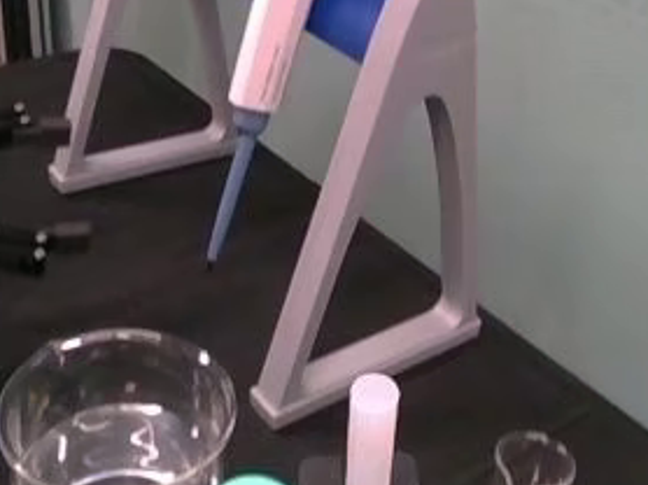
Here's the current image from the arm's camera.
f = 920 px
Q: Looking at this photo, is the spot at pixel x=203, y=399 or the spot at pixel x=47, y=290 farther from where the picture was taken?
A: spot at pixel x=47, y=290
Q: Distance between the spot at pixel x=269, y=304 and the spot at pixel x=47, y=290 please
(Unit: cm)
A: 14.6
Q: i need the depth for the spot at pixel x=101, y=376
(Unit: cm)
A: 41.6
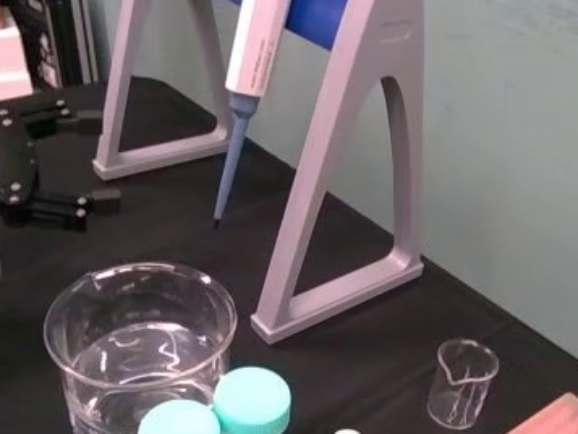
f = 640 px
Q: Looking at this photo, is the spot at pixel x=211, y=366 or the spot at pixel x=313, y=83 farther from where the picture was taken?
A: spot at pixel x=313, y=83
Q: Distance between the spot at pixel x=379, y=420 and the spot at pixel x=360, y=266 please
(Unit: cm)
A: 17.1
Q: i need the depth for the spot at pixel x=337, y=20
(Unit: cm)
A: 41.2
